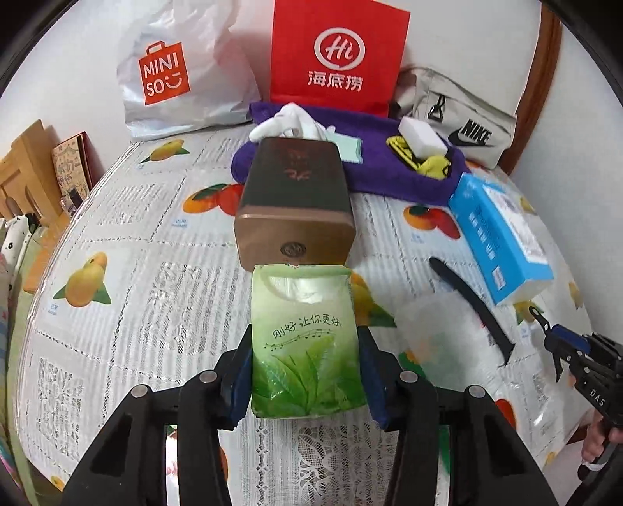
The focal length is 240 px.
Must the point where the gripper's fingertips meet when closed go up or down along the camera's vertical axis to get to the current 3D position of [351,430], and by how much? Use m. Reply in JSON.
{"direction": "down", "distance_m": 0.070}

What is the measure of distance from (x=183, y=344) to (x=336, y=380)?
0.372 ft

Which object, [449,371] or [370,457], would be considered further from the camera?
[449,371]

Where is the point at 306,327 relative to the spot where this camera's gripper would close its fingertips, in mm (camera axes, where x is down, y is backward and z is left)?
(-11, 30, 0)

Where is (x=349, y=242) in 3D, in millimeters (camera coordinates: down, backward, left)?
(-19, -162, -28)

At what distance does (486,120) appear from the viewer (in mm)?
336

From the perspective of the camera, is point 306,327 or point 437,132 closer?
point 306,327

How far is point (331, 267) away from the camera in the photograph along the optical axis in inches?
4.51

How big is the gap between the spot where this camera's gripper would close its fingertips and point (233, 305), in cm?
6.9

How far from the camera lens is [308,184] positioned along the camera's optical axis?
0.16 meters

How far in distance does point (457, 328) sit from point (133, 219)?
13.51 inches

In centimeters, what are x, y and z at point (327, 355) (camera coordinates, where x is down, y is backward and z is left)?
(3.6, -9.7, -0.8)

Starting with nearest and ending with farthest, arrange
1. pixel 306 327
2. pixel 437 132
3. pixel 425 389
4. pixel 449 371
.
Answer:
1. pixel 425 389
2. pixel 306 327
3. pixel 449 371
4. pixel 437 132

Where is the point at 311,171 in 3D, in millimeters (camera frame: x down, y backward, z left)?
(-75, -173, -3)

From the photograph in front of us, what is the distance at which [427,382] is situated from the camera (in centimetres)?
6.9

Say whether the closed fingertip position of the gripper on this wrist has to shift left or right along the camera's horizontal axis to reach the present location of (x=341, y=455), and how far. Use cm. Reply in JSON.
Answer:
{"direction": "right", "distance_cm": 2.2}

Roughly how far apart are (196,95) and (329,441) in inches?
17.20

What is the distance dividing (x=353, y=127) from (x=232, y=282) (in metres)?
0.35

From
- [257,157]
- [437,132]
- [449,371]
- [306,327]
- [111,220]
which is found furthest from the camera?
[437,132]

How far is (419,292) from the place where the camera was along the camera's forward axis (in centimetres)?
19.7

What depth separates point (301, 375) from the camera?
0.09 metres

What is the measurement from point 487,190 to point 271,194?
0.25m

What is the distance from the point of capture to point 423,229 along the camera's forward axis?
246mm

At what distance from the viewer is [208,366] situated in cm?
14.2

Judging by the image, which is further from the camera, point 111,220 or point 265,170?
point 111,220

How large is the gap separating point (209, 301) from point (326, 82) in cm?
39.7

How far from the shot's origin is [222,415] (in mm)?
62
